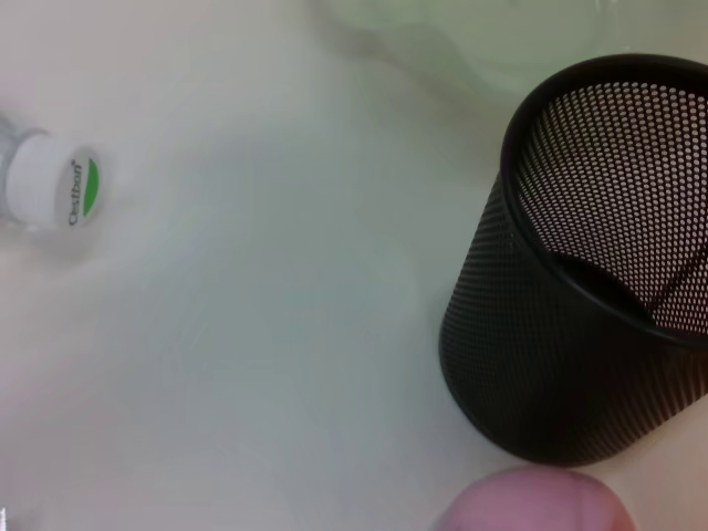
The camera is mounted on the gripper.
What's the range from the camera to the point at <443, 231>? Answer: The point at <443, 231> sits about 271 millimetres away.
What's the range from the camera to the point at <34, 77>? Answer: The point at <34, 77> sits about 302 millimetres away.
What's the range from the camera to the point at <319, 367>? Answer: The point at <319, 367> sits about 239 millimetres away.
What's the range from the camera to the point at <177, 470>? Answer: The point at <177, 470> sits about 219 millimetres away.
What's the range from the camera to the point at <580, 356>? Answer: The point at <580, 356> sits about 162 millimetres away.
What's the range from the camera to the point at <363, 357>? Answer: The point at <363, 357> sits about 242 millimetres away.
